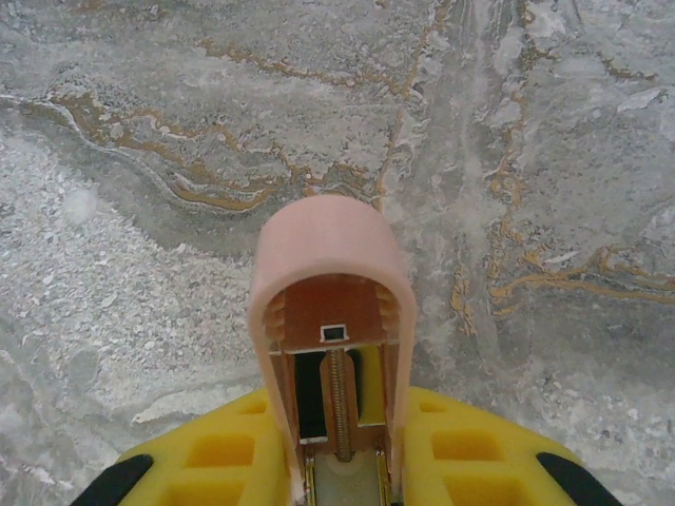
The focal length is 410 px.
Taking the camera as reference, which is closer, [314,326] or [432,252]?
[314,326]

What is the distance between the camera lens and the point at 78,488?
13.0 cm

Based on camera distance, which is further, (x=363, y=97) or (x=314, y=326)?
(x=363, y=97)

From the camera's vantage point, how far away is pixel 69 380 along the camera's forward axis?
134 mm

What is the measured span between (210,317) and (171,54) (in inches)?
3.68

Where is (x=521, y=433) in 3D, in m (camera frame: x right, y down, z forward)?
(0.031, 0.030, 0.069)

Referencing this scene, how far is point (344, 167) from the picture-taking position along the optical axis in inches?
5.36

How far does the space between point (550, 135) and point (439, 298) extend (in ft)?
0.213

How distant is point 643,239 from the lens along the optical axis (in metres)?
0.128

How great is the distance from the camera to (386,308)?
0.058 meters

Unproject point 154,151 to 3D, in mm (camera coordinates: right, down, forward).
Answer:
(-63, -35, 141)

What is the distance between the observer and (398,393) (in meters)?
0.064

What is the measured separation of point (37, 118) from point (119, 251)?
2.29 inches

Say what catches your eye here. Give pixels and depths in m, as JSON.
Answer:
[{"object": "stapler", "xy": [329, 253], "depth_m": 0.052}]

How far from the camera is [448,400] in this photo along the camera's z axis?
8.3cm

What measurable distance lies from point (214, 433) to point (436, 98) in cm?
11.9

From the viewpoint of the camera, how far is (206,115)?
141mm
